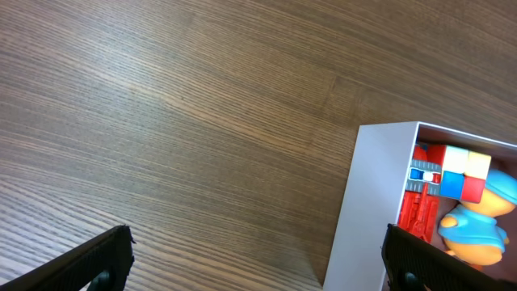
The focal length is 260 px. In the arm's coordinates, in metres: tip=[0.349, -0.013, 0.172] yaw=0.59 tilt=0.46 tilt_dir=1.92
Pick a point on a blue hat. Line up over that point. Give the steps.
Blue hat: pixel (502, 183)
Where the gripper would land: (237, 175)
Offset right in the image ~ 0.264 m
Offset up in the image ~ -0.005 m
Image right, in the arm's axes = (cos(yaw), sin(yaw)) = (cos(0.59), sin(0.59)) = (0.831, 0.556)
Image up, in the arm's axes = (-sin(yaw), cos(yaw)) = (-0.556, 0.831)
Move = offset right * image right + offset up * image up = 0.264 * (0.831, 0.556) + (-0.005) * (-0.556, 0.831) = (0.222, 0.143) m
New position = tip + move = (0.349, -0.013) + (0.222, 0.143) = (0.571, 0.130) m
Length of the move = sqrt(0.222**2 + 0.143**2) = 0.264 m
Already lined up (within 0.02 m)? 0.264 >= 0.02, so no
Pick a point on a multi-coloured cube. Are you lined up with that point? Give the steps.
Multi-coloured cube: pixel (465, 164)
Where the gripper would land: (237, 175)
Offset right in the image ~ 0.216 m
Offset up in the image ~ 0.015 m
Image right, in the arm's axes = (cos(yaw), sin(yaw)) = (cos(0.59), sin(0.59)) = (0.831, 0.556)
Image up, in the arm's axes = (-sin(yaw), cos(yaw)) = (-0.556, 0.831)
Move = offset right * image right + offset up * image up = 0.216 * (0.831, 0.556) + 0.015 * (-0.556, 0.831) = (0.171, 0.133) m
New position = tip + move = (0.349, -0.013) + (0.171, 0.133) = (0.520, 0.120) m
Length of the move = sqrt(0.171**2 + 0.133**2) = 0.217 m
Lined up (within 0.02 m)? 0.217 >= 0.02, so no
